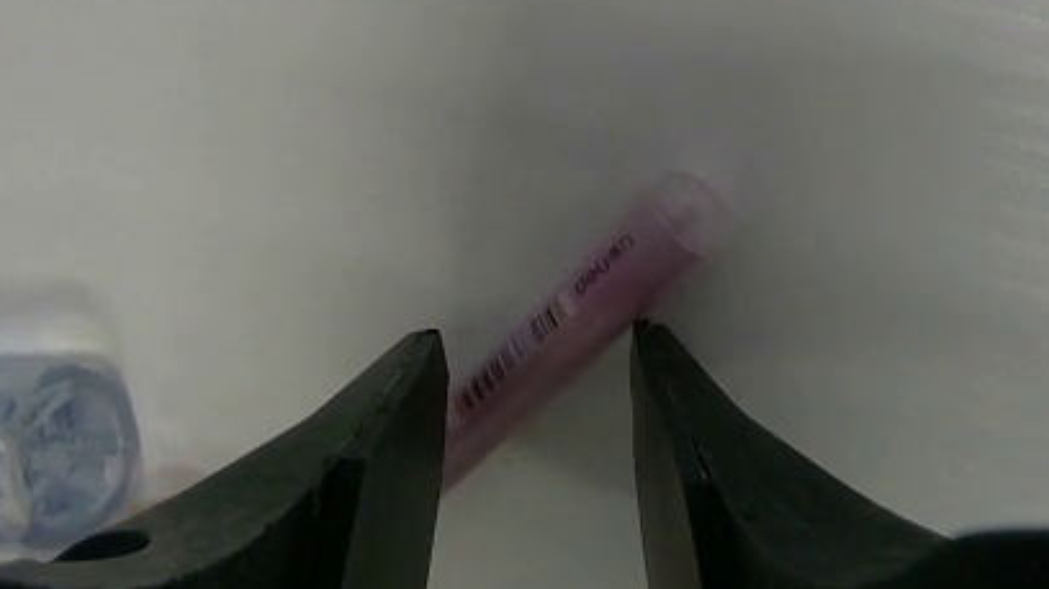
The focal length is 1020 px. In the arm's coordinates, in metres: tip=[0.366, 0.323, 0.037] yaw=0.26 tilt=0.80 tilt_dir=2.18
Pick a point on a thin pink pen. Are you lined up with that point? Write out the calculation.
Thin pink pen: at (579, 307)
Where the gripper would land if lowered straight down: (545, 344)
Offset right in the picture ≈ 0.006 m
Offset up in the picture ≈ 0.006 m
Picture right, in the arm's axes = (cos(yaw), sin(yaw)) = (cos(0.26), sin(0.26)) = (0.966, 0.257)
Picture up, in the arm's axes = (-sin(yaw), cos(yaw)) = (-0.257, 0.966)
Move = offset right × picture right + offset up × picture up = 0.006 × (0.966, 0.257) + 0.006 × (-0.257, 0.966) = (0.004, 0.007) m
Target = tip + move = (0.366, 0.323) + (0.004, 0.007) = (0.370, 0.330) m
Length of the move = √(0.004² + 0.007²) = 0.008 m
Lined up (within 0.02 m)? 0.008 < 0.02, so yes
